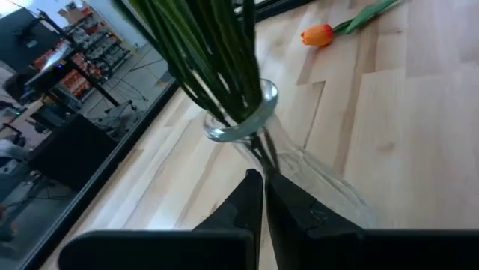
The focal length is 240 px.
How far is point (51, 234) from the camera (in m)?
0.381
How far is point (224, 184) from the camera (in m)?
0.284
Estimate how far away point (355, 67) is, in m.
0.302
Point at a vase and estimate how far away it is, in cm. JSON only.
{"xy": [323, 183], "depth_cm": 21.6}
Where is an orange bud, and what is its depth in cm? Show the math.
Position in the image: (318, 34)
Endpoints: (301, 35), (333, 35)
Span in the image = 333 − 301 = 32 px
True span ≈ 4.6 cm
Depth = focal length × true span / span in the image = 240 × 4.6 / 32 = 34.5 cm
